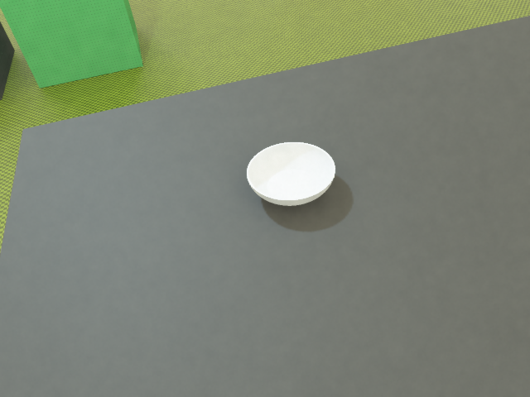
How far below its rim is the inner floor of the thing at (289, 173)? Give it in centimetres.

2.2 cm

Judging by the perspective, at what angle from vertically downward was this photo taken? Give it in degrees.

46 degrees

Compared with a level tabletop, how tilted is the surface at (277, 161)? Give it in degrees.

44 degrees

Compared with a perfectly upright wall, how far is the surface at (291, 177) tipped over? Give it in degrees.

90 degrees

